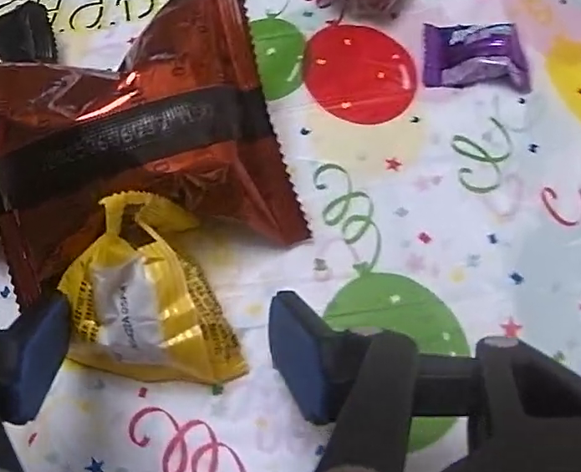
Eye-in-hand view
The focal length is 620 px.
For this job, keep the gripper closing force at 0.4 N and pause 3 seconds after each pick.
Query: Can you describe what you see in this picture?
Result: A gripper's dark jaws are on either side of a crumpled yellow wrapper, with a large shiny reddish-brown packet and a small purple wrapped candy nearby on a white surface printed with balloons, streamers and confetti.
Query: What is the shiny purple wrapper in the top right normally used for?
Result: Wrapping a small sweet
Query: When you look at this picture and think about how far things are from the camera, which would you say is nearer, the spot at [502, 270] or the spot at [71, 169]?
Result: spot at [71, 169]
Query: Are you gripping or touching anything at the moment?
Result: Your jaws are open around the yellow packet, and don't appear to be gripping it.
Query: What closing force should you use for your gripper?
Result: 0.4 N
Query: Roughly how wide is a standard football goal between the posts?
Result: A full-size football goal is about 7.32 metres wide between the posts.
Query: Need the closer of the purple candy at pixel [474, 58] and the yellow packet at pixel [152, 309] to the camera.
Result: yellow packet
